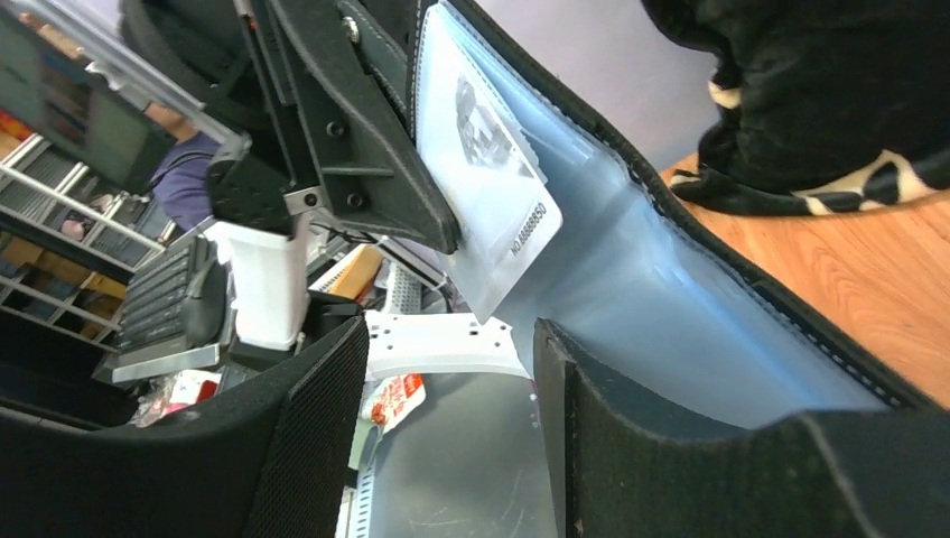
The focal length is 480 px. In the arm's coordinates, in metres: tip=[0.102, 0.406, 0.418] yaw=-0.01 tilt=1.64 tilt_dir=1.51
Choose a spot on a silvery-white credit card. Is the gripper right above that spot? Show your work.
Silvery-white credit card: pixel (494, 185)
Spot straight below the gripper: below the picture
Gap right in the picture: about 0.040 m
Gap up in the picture: about 0.004 m
Picture right, in the arm's axes = (cos(yaw), sin(yaw)) = (cos(-0.01), sin(-0.01)) = (1.000, -0.010)
Picture up, in the arm's axes = (-sin(yaw), cos(yaw)) = (0.010, 1.000)
Move = gap right * picture right + gap up * picture up = 0.040 * (1.000, -0.010) + 0.004 * (0.010, 1.000) = (0.040, 0.004) m
New position = tip + move = (0.102, 0.406) + (0.040, 0.004) = (0.142, 0.410) m
Distance to move = sqrt(0.040^2 + 0.004^2) = 0.040 m
Lined up (within 0.02 m)? 0.040 >= 0.02, so no
